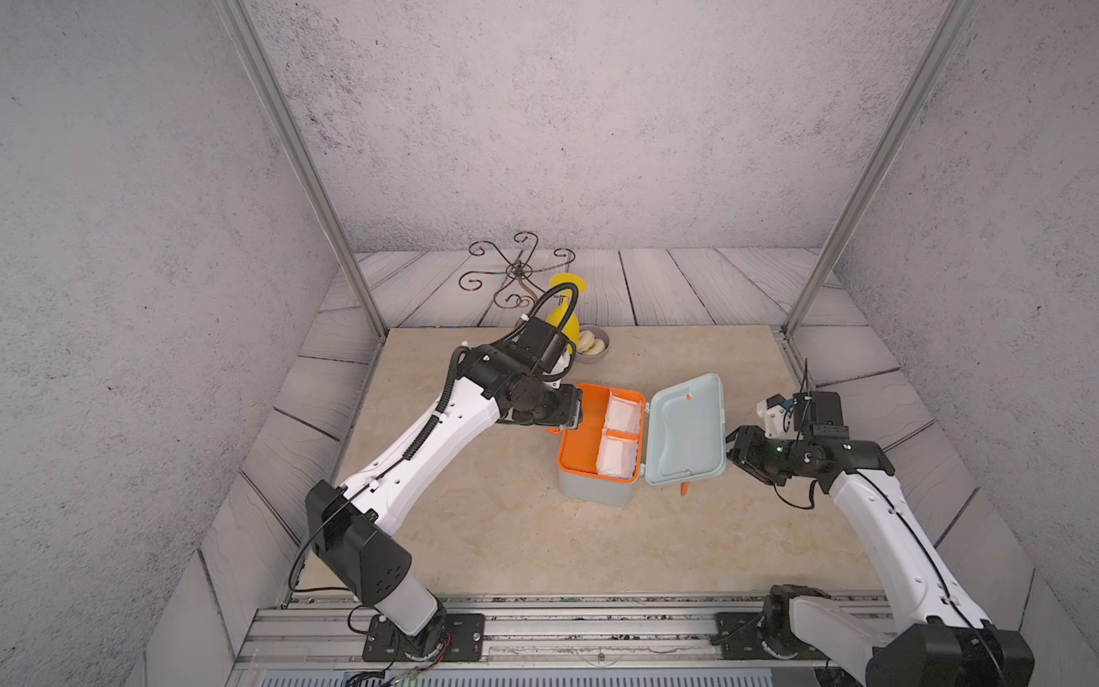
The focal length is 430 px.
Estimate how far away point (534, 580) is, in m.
0.813
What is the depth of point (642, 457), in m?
0.839
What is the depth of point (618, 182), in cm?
95.3
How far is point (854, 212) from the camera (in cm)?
96.6
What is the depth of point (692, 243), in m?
1.072
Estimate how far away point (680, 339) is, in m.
1.214
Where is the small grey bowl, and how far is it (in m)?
(600, 334), 1.141 m
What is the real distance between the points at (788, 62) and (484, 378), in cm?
79.5
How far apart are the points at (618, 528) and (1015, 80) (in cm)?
96.7
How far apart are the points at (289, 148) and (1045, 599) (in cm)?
146.1
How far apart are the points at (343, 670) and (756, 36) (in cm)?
128.6
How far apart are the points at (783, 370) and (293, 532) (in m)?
1.213
